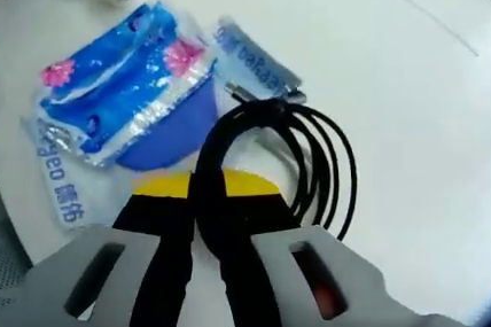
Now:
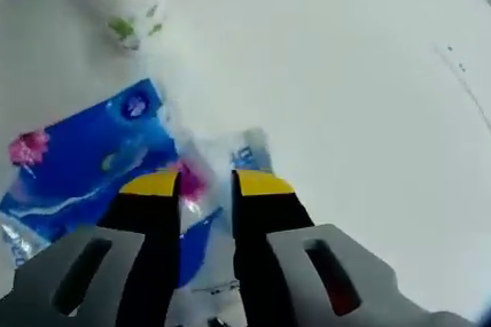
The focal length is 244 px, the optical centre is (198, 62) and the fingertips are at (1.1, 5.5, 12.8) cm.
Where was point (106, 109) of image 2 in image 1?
[116, 31]
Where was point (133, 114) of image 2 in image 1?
[138, 25]
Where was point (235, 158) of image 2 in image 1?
[216, 36]
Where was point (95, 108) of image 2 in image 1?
[107, 33]
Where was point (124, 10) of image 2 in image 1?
out of view
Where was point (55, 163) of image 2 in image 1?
[84, 72]
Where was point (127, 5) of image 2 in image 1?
out of view
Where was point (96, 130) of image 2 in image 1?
[113, 42]
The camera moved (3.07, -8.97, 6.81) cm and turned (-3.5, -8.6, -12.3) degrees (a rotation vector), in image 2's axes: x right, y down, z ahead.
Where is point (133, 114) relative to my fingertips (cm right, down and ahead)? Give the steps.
In image 1: (138, 25)
Lens distortion: small
Corrected for the turn = (138, 25) rotated by (3.5, 8.6, 12.3) degrees = (186, 3)
Shift in y = 3 - 114 = -111 px
Pixels from centre = 3 - 62 = -59 px
Depth = (focal length * move down - pixels from centre * move ahead) / shift = (244 * (-8.97) - (-59) * 6.81) / (-111) = (-2188.68 - (-401.79)) / (-111) = -1786.89 / (-111) = 16.1 cm
Right of the camera: about -4.5 cm
Down from the camera: about 3.6 cm
From the fingertips = (right, down, depth) - fingertips = (-4.5, 3.6, 16.1) - (1.1, 5.5, 12.8) = (-5.6, -1.9, 3.3) cm
Between the fingers? no
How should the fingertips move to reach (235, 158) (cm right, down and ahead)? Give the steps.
In image 1: (216, 36)
Lens distortion: small
Corrected for the turn = (216, 36) rotated by (3.5, 8.6, 12.3) degrees = (261, 29)
Shift in y = 29 - 158 = -129 px
Pixels from centre = 29 - 62 = -33 px
Depth = (focal length * move down - pixels from centre * move ahead) / shift = (244 * (-8.97) - (-33) * 6.81) / (-129) = (-2188.68 - (-224.73)) / (-129) = -1963.95 / (-129) = 15.2 cm
Right of the camera: about 2.5 cm
Down from the camera: about 6.4 cm
From the fingertips = (right, down, depth) - fingertips = (2.5, 6.4, 15.2) - (1.1, 5.5, 12.8) = (1.4, 0.9, 2.4) cm
Between the fingers? no
